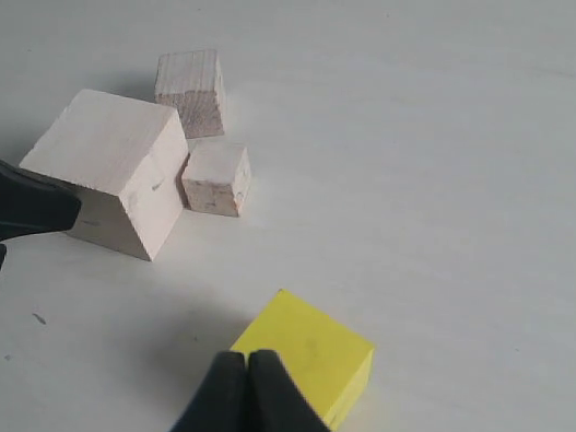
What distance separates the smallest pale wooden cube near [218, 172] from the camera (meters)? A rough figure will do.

0.38 meters

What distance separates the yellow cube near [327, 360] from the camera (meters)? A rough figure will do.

0.28 meters

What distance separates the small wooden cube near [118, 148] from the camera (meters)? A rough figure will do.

0.35 meters

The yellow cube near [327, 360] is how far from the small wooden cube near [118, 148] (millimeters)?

191 millimeters

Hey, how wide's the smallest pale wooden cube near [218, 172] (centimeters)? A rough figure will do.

5 centimeters

